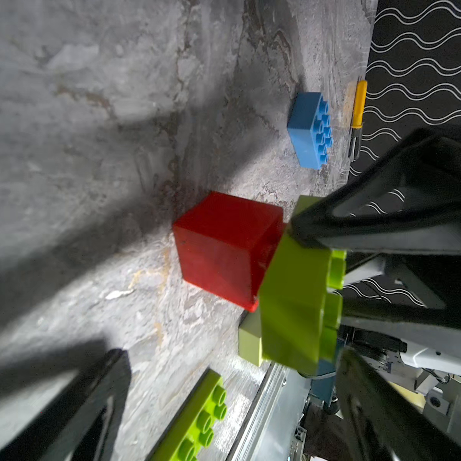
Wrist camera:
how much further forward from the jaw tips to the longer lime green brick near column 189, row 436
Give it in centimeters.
1.6 centimeters
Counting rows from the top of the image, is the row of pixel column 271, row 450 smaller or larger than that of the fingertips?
larger
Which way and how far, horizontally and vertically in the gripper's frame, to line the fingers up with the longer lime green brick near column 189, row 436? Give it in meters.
left: 0.025 meters / down: 0.081 meters
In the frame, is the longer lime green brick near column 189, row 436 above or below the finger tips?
below
